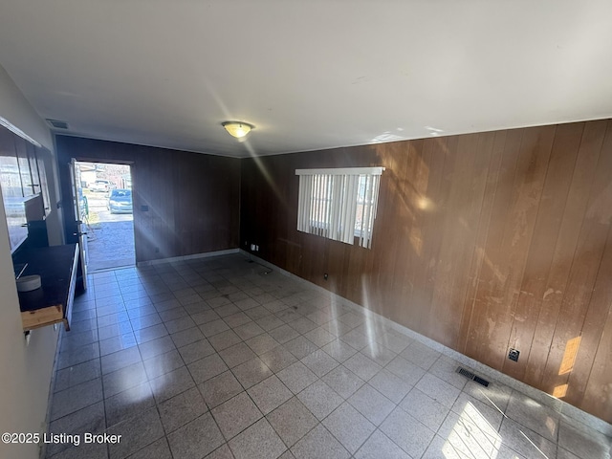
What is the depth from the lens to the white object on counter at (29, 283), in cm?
135.4
